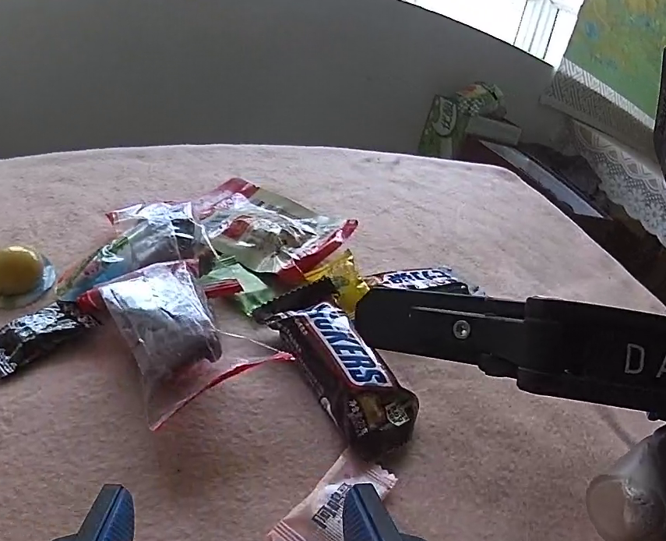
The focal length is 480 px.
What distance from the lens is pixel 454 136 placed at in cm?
100.5

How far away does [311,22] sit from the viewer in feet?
2.634

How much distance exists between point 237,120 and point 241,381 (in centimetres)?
75.1

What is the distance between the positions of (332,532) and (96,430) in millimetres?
87

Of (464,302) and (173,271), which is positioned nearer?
(464,302)

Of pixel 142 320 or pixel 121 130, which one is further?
pixel 121 130

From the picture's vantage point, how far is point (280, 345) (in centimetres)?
20.6

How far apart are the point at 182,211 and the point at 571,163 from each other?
49.33 inches

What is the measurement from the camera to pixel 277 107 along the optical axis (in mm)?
873

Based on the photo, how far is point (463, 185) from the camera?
1.571 ft

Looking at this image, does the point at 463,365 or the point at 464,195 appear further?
the point at 464,195

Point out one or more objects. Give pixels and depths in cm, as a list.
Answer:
- green box (455,116): 99.1 cm
- pink candy (330,518): 13.9 cm
- yellow jelly cup (12,270): 18.5 cm

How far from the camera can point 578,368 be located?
0.293ft

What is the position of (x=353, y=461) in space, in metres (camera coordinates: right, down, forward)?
(0.009, 0.067, 0.160)

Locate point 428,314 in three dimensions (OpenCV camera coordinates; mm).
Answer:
(26, 11, 130)

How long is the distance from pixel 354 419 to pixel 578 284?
11.50 inches

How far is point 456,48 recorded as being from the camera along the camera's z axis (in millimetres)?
982

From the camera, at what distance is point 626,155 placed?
3.727 feet
